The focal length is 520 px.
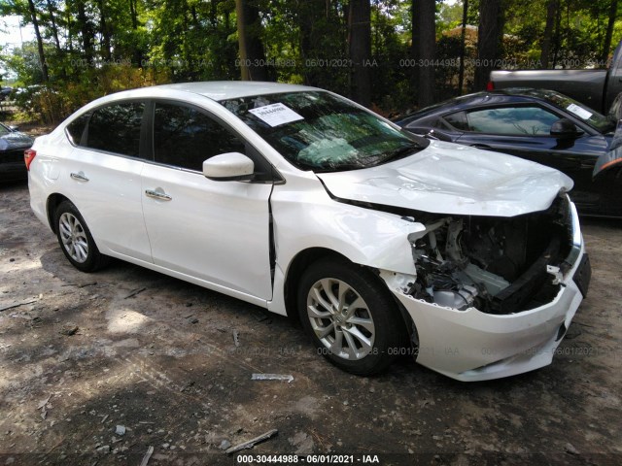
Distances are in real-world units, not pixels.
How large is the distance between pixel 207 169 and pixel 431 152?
166 centimetres

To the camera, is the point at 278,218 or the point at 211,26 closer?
the point at 278,218

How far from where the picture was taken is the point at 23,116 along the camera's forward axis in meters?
18.0

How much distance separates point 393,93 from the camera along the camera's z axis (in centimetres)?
1317

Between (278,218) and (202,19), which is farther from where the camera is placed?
(202,19)

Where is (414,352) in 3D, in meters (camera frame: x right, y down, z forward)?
(0.57, 0.66, 2.85)

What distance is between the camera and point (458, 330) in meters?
2.60

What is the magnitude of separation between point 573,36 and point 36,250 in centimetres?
1487

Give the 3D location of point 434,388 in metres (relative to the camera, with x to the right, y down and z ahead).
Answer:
(0.71, 0.90, 2.96)

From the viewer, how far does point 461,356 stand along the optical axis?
8.79 feet

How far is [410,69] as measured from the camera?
13398mm

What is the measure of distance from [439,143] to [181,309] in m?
2.46

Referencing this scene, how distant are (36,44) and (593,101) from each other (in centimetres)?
1913

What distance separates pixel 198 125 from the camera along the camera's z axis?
3.69 meters

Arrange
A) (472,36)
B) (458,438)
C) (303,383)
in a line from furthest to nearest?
1. (472,36)
2. (303,383)
3. (458,438)

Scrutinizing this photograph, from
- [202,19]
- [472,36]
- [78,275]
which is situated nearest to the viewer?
[78,275]

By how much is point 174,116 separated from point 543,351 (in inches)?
116

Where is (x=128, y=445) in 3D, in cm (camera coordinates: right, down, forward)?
(-93, 109, 264)

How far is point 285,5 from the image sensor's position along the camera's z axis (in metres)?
9.77

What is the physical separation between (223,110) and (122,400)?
1957mm

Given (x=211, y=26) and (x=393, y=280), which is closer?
(x=393, y=280)

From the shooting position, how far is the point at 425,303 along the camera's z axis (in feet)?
8.65

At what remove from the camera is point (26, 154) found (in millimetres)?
5141
